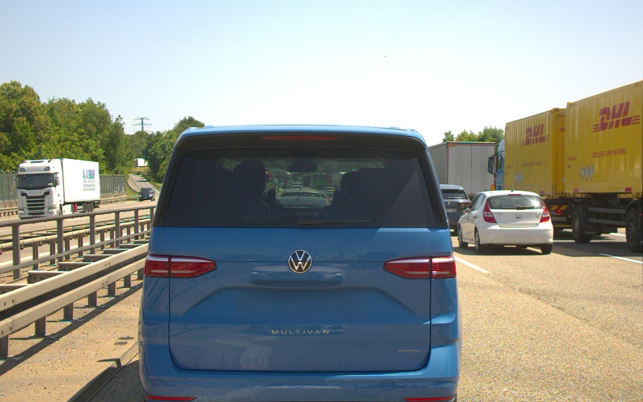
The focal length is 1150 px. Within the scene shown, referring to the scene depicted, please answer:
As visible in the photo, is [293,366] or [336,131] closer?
[293,366]

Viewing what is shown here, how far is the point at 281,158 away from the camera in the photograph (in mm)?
6347

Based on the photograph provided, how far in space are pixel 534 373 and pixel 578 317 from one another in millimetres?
4262

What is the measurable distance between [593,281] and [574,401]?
1122 centimetres

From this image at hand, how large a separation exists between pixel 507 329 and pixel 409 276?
631cm

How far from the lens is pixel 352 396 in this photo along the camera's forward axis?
6139mm

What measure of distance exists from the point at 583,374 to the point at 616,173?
68.3 ft

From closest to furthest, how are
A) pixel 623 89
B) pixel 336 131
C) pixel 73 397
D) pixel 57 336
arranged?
pixel 336 131
pixel 73 397
pixel 57 336
pixel 623 89

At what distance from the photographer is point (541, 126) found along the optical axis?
38015 mm

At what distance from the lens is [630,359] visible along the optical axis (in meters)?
10.2

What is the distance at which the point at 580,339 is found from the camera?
11557 millimetres

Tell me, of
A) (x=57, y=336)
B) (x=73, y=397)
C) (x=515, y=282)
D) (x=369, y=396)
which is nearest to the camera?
(x=369, y=396)

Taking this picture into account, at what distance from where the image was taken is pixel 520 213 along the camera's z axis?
26.1 m

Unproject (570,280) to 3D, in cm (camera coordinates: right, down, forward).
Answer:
(420, 139, 1918)

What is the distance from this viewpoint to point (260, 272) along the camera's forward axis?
20.3 feet

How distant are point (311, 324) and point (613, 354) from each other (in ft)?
17.0

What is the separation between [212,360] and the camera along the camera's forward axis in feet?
20.4

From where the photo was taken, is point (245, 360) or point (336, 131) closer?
point (245, 360)

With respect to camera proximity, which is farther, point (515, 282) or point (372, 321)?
point (515, 282)

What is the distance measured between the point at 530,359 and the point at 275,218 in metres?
4.55

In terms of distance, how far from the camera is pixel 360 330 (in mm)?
6221

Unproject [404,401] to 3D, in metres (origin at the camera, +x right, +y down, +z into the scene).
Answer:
(0.46, 1.09, 6.16)

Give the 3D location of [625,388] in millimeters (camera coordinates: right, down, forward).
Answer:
(2330, 1450, 8749)
